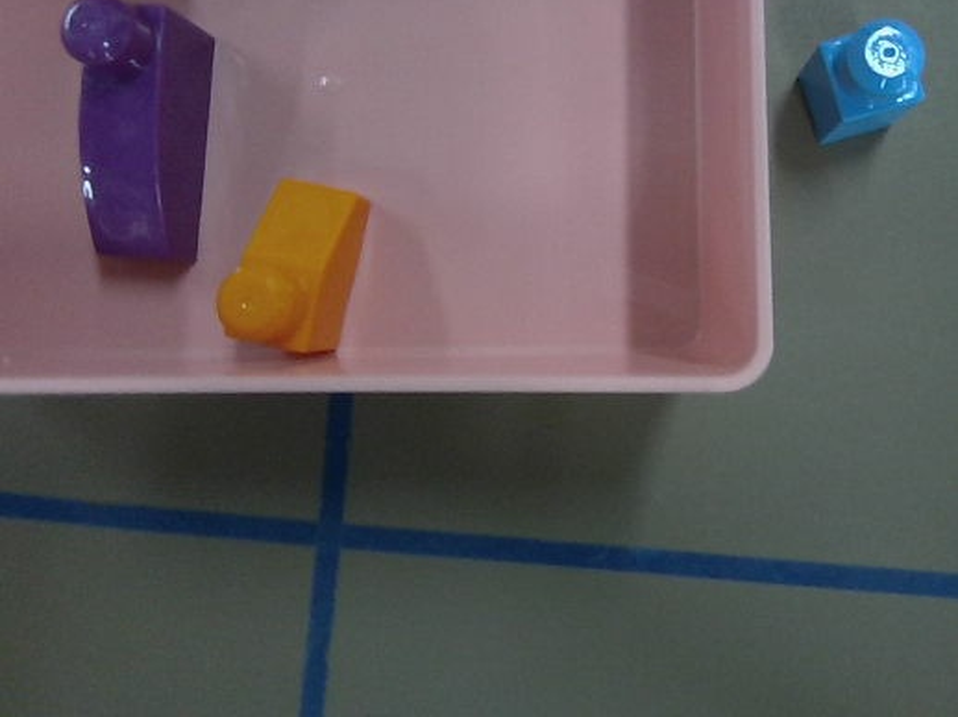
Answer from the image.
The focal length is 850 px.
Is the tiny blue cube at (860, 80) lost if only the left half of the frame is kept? Yes.
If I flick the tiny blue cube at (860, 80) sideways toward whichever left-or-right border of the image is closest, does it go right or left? Right.
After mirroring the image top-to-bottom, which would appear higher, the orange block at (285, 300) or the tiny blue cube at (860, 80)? The orange block.
